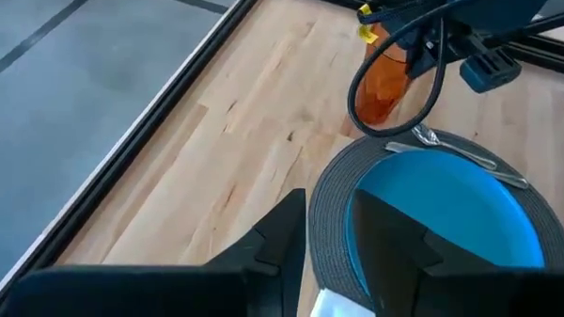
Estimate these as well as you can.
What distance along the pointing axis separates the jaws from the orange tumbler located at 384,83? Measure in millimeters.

368 mm

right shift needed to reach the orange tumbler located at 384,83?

yep

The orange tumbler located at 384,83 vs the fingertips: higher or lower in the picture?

higher

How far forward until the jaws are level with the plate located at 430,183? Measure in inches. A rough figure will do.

13 in

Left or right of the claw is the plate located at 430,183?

right

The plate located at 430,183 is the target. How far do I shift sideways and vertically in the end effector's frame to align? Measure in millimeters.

right by 195 mm, down by 158 mm

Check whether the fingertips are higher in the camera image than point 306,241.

yep

